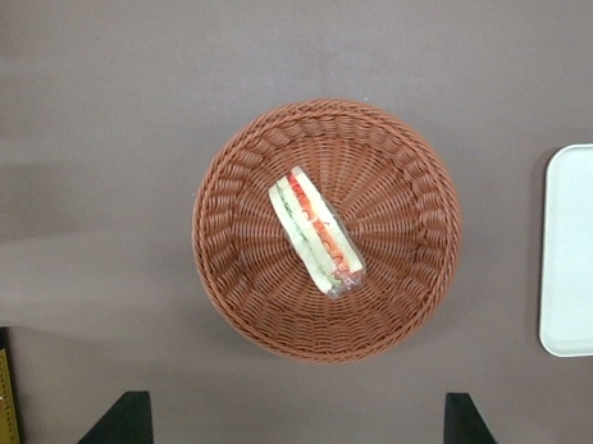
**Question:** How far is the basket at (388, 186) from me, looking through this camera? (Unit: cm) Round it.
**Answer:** 58 centimetres

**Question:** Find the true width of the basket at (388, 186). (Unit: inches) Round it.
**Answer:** 11 inches

